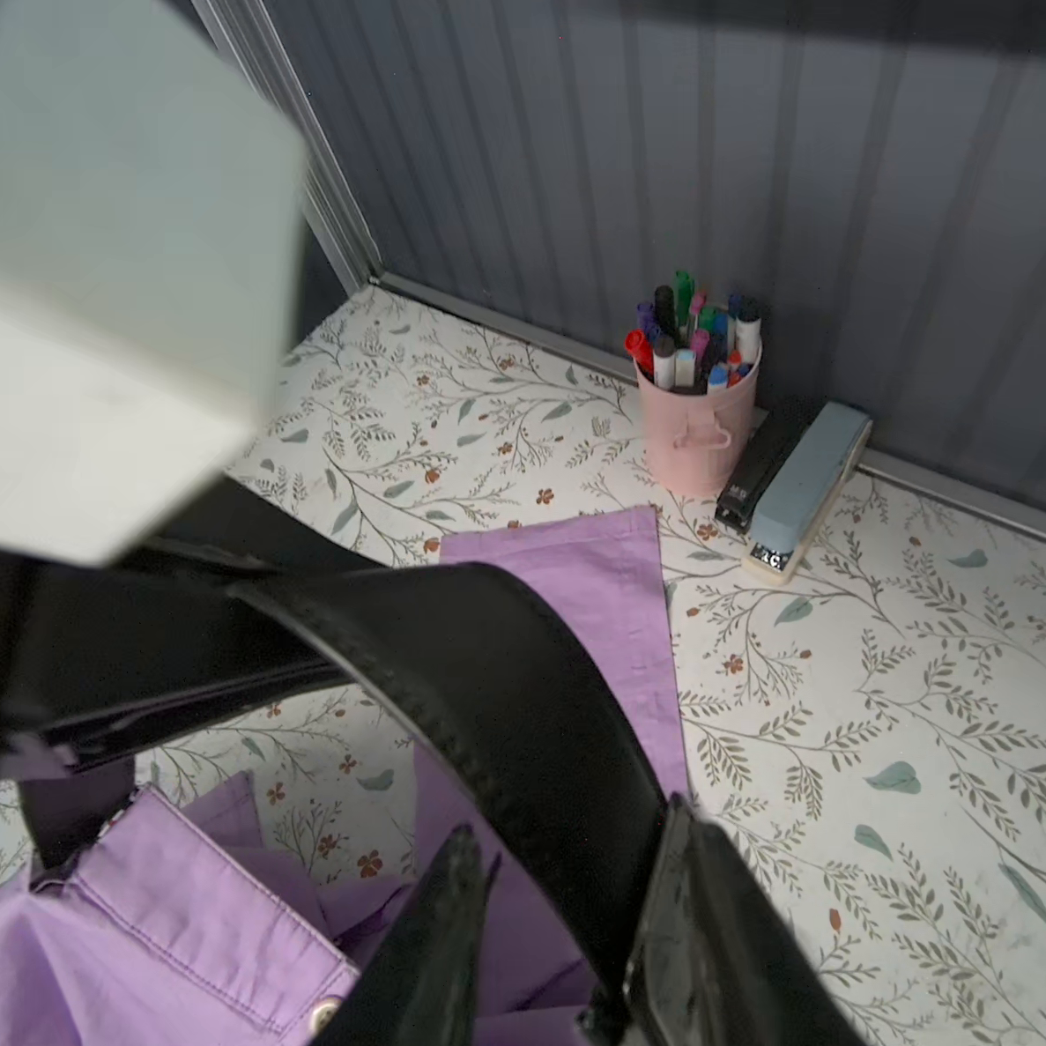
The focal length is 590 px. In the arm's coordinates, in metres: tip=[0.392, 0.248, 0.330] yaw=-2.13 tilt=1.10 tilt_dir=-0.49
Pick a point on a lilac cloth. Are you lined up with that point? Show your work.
Lilac cloth: pixel (189, 945)
Going straight down, the gripper lands at: (596, 859)
Gap right in the image ≈ -0.190 m
Gap up in the image ≈ -0.005 m
Image right, in the arm's axes = (cos(yaw), sin(yaw)) = (cos(-2.13), sin(-2.13)) = (-0.531, -0.848)
Image up, in the arm's axes = (-sin(yaw), cos(yaw)) = (0.848, -0.531)
Move = gap right · image right + gap up · image up = -0.190 · (-0.531, -0.848) + (-0.005) · (0.848, -0.531) = (0.097, 0.164) m
New position = tip + move = (0.392, 0.248) + (0.097, 0.164) = (0.489, 0.412) m
Length of the move = √(0.097² + 0.164²) = 0.191 m
Lined up (within 0.02 m)? 0.191 ≥ 0.02, so no
